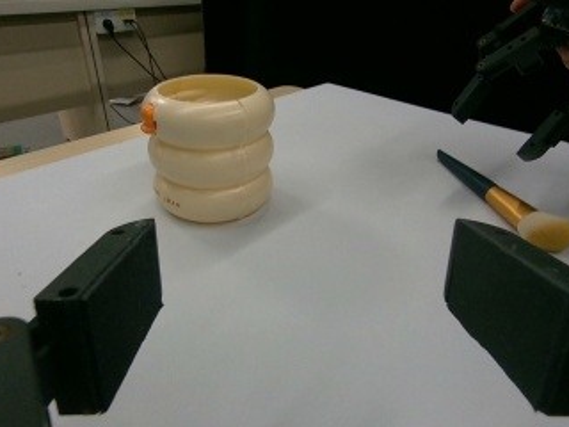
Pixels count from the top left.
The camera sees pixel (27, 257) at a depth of 27.2 cm.
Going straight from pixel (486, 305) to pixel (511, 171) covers 40.1 cm.
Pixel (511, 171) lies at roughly 42.7 cm from the camera.
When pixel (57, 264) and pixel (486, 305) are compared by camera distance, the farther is pixel (57, 264).
